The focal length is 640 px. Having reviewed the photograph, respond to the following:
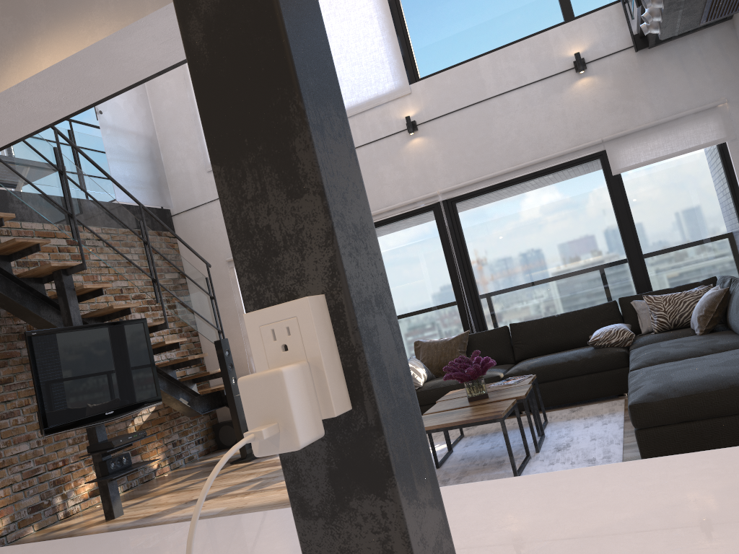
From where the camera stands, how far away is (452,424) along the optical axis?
350cm

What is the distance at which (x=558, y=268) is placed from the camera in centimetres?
620

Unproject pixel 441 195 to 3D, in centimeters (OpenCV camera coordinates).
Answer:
(73, -93, 652)

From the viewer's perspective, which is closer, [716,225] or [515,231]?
[716,225]

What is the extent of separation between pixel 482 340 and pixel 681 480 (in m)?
5.24

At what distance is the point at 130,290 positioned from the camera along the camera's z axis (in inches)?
270

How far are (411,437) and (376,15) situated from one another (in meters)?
6.84

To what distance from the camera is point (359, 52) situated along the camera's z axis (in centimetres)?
680

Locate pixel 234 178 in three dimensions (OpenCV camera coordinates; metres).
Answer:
(-0.12, -0.09, 0.55)

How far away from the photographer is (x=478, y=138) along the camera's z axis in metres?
6.37

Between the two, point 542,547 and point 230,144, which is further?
point 542,547

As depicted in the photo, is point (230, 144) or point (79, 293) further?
point (79, 293)

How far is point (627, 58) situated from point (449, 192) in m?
2.02

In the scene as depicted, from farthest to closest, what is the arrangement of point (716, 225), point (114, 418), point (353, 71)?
1. point (353, 71)
2. point (716, 225)
3. point (114, 418)

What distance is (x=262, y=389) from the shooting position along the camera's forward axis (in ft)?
1.51

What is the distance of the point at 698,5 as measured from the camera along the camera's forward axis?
410 centimetres

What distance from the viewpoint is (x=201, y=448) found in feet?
23.8

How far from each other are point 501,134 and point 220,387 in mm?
3803

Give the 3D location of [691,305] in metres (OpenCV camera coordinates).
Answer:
(2.47, 0.14, 4.91)

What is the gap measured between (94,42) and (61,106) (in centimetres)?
56

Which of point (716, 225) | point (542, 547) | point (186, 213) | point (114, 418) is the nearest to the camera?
point (542, 547)

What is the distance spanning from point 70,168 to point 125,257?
2.76 ft

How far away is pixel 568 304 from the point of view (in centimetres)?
618
